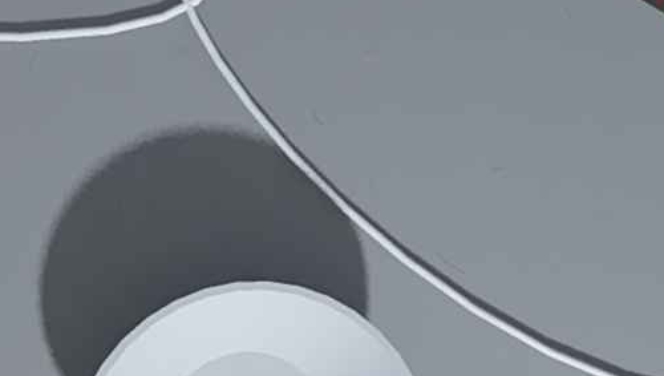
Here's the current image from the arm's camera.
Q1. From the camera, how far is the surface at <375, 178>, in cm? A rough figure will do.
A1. 26

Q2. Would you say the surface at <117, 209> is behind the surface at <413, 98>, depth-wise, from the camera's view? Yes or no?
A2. no

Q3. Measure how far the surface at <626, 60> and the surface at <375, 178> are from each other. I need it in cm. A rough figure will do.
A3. 13

